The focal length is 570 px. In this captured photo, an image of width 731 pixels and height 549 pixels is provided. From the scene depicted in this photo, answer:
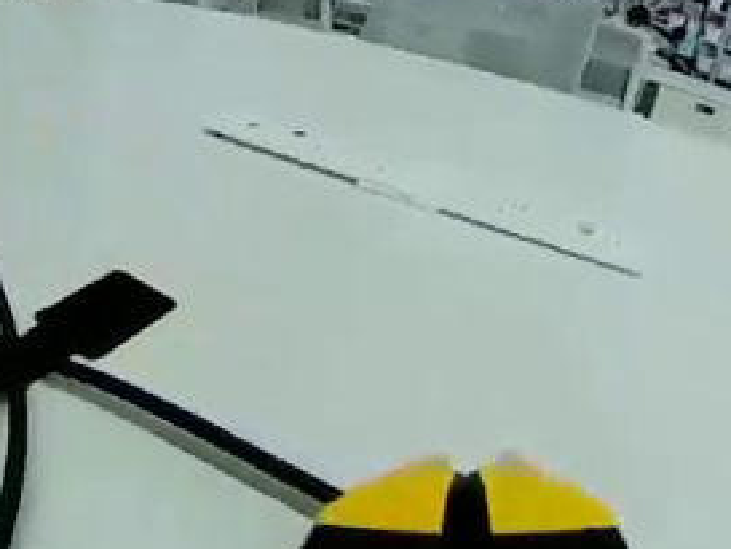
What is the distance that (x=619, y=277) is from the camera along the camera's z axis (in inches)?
10.75

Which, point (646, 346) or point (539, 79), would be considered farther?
point (539, 79)

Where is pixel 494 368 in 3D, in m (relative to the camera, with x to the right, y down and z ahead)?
(0.045, 0.034, 0.195)

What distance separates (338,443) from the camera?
0.15 metres

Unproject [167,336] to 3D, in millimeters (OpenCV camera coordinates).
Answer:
(-67, 22, 182)

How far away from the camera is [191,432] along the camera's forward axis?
143 mm

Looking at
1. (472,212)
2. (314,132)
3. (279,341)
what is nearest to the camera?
(279,341)

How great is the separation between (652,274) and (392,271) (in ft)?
0.48

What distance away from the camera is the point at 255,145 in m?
0.35

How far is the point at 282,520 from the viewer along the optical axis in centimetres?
12.9

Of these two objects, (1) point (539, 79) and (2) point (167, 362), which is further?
(1) point (539, 79)

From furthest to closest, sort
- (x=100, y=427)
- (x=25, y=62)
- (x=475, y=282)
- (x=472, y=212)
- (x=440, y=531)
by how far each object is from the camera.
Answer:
(x=25, y=62)
(x=472, y=212)
(x=475, y=282)
(x=100, y=427)
(x=440, y=531)

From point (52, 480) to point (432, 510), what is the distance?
0.321 feet

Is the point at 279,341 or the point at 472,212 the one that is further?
the point at 472,212

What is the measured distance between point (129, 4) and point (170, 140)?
874mm

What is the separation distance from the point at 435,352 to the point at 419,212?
0.410 ft

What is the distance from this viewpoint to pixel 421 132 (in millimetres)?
442

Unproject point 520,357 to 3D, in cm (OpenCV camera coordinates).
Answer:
(5.6, 3.2, 20.2)

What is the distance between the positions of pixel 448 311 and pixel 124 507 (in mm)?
145

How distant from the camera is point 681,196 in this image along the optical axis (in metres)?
0.42

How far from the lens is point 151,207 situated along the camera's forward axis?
258mm

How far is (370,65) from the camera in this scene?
0.70 meters

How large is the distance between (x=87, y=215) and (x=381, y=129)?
0.26 m
